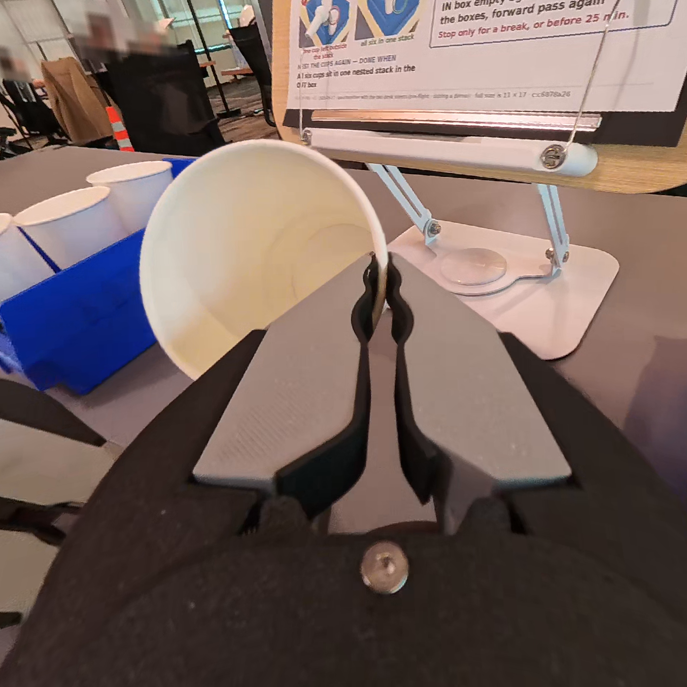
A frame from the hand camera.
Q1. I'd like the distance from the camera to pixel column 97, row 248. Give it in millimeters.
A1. Approximately 428 mm

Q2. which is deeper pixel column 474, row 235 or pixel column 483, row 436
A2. Pixel column 474, row 235

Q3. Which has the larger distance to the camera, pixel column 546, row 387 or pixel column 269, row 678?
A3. Pixel column 546, row 387

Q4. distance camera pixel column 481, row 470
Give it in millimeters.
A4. Approximately 66 mm

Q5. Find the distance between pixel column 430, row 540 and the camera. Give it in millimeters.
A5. Approximately 55 mm

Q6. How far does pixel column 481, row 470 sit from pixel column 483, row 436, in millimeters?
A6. Approximately 7 mm

